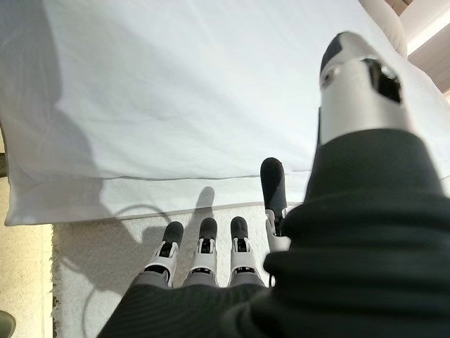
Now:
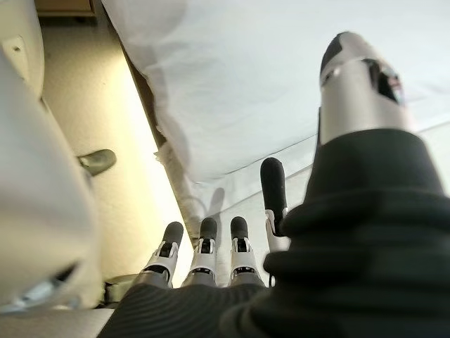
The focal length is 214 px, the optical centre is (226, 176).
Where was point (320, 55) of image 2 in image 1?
[224, 106]
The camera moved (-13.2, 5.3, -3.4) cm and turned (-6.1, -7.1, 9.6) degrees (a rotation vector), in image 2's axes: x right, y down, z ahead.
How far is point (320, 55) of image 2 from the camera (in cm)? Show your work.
In image 1: (224, 106)
Lens distortion: small
With the camera's turn undone = (224, 106) rotated by (6.1, 7.1, -9.6) degrees = (237, 79)
Disparity in x = 237 - 320 = -83 px
Pixels from centre = 237 - 226 = 11 px
Depth = (focal length * move right - pixels from centre * move ahead) / disparity = (214 * (-13.2) - 11 * (-3.4)) / (-83) = (-2824.8 - (-37.4)) / (-83) = -2787.4 / (-83) = 33.6 cm
